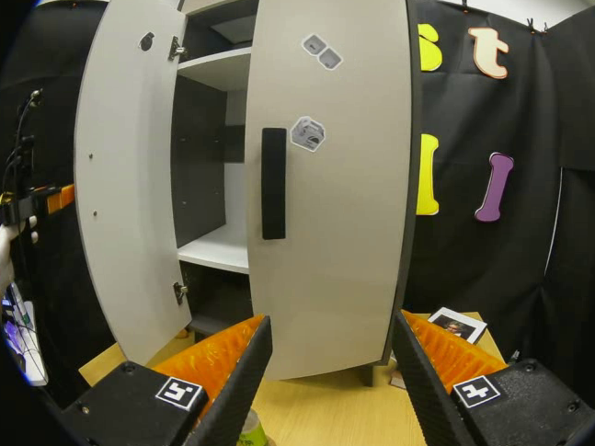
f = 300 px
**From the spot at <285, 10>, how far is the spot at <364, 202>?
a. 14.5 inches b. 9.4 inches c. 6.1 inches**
a.

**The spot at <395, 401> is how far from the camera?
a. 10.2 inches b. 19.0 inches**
b.

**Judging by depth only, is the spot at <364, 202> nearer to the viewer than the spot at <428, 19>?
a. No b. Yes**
b.

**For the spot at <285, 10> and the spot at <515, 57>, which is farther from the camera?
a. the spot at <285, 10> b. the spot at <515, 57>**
b.

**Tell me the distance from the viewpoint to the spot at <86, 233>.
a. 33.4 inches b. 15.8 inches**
b.

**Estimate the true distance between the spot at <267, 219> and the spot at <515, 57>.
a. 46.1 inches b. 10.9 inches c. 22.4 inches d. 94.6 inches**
a.

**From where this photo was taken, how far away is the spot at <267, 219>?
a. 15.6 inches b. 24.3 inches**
a.

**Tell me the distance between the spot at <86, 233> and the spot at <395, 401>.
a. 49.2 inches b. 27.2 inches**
b.

